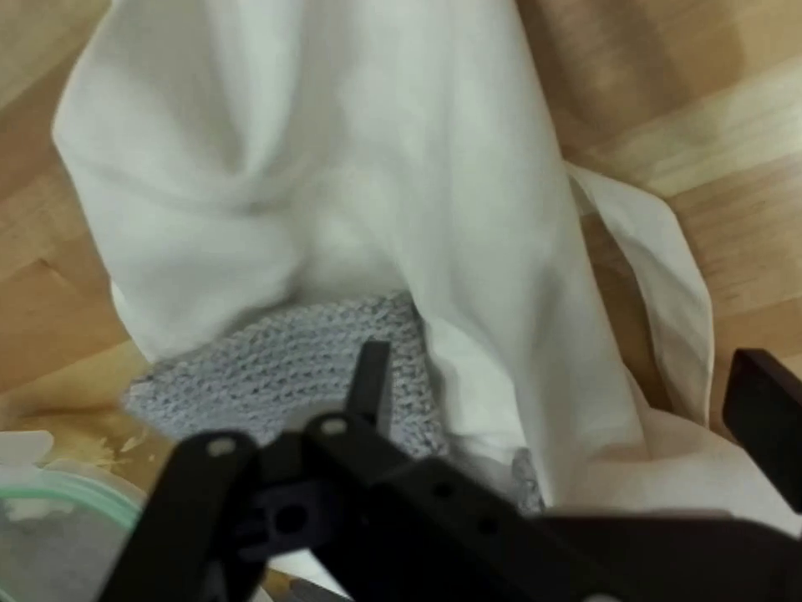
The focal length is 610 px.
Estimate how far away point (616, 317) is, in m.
0.235
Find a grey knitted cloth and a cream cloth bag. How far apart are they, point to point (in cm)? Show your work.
Grey knitted cloth: at (282, 360), depth ≈ 23.3 cm
Cream cloth bag: at (349, 168), depth ≈ 21.6 cm
Gap across the image ≈ 7.5 cm
Depth gap = 23.3 - 21.6 = 1.7 cm
Straight-line distance = sqrt(gap across the image^2 + depth gap^2) = sqrt(7.5^2 + 1.7^2) = 7.7 cm
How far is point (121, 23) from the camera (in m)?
0.173
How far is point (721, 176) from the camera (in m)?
0.193
